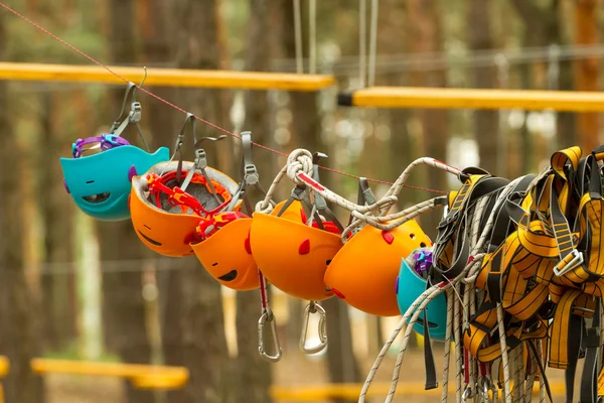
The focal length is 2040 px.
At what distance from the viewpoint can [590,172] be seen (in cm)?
461

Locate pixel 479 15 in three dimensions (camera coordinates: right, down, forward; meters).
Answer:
(1.83, -1.91, 20.98)

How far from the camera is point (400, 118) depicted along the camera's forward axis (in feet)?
89.1

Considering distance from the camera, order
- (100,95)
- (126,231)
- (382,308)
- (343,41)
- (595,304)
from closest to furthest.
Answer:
(595,304), (382,308), (126,231), (100,95), (343,41)

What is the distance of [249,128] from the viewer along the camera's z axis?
1388cm

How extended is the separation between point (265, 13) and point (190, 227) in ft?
28.2

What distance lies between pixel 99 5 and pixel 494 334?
30381 millimetres

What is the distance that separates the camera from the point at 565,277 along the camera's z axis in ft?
15.3

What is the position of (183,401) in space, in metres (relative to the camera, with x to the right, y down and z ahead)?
(-0.87, 1.46, 14.91)

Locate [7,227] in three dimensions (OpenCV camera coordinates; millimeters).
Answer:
(-2199, 192, 15219)

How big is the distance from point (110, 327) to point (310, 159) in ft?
69.4

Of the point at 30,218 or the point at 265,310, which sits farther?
the point at 30,218

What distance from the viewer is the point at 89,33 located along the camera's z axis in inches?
931

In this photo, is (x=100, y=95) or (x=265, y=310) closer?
(x=265, y=310)

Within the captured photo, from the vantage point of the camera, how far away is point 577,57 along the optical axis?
17.2 m

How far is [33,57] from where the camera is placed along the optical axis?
73.0 ft

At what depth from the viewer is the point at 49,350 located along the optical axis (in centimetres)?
3244

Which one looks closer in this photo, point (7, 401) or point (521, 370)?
point (521, 370)

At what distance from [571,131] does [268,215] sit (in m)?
12.4

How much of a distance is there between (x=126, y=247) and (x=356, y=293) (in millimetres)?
13641

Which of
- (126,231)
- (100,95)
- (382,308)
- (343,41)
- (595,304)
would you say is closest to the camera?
(595,304)

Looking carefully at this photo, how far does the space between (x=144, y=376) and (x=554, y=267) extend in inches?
440

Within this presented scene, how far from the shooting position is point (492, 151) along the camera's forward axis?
59.9 feet
